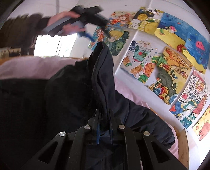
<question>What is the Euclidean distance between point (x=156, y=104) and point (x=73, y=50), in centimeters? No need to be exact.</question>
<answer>roughly 136 centimeters</answer>
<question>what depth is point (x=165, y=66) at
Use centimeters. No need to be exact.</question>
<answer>roughly 43 centimeters</answer>
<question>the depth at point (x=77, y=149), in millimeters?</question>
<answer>roughly 46 millimeters</answer>
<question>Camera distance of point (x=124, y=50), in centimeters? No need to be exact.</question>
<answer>roughly 62 centimeters</answer>
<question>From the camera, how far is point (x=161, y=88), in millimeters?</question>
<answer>roughly 469 millimeters</answer>
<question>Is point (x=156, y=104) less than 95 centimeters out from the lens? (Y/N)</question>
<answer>Y</answer>
